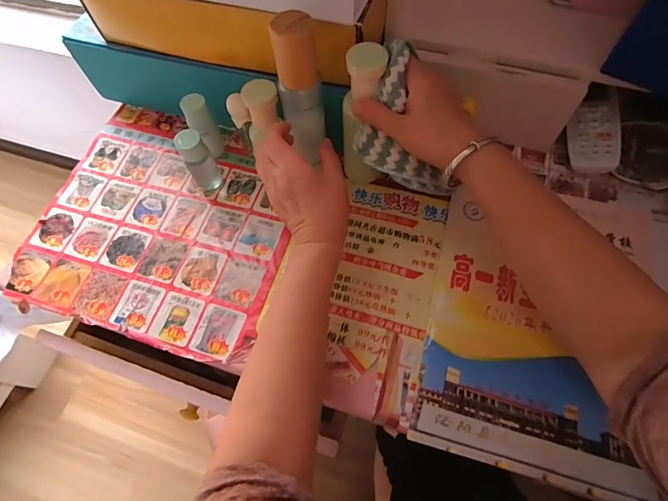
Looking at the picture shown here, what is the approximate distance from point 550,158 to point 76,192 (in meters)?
0.56

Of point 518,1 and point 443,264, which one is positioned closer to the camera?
point 443,264

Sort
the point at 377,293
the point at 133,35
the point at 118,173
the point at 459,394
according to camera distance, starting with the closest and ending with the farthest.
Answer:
the point at 459,394
the point at 377,293
the point at 133,35
the point at 118,173

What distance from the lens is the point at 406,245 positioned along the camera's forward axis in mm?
417

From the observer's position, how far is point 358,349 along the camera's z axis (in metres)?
0.37

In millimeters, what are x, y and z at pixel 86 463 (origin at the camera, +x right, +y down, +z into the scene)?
(-639, 551, 1009)

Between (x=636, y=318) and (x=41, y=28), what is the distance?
47.33 inches

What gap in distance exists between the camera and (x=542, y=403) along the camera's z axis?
0.34m

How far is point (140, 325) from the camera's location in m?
0.39

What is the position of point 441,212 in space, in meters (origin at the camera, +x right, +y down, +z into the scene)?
(0.119, -0.042, 0.433)

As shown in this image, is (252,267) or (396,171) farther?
(252,267)

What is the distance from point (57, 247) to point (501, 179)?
1.506ft

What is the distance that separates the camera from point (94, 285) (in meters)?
0.41

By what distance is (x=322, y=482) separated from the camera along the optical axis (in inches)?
37.03

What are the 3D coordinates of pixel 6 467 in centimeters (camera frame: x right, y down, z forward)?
(-83.2, 55.0, 99.2)

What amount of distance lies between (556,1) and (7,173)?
171.6cm

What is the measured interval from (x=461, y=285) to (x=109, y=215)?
397mm

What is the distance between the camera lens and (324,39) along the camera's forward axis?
0.35 m

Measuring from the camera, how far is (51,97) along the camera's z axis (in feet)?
3.32

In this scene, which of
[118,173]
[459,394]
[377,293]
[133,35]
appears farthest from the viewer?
[118,173]

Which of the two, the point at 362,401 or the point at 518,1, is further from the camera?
the point at 518,1

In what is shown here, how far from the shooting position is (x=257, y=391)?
0.922 ft

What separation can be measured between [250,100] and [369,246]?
0.19 m
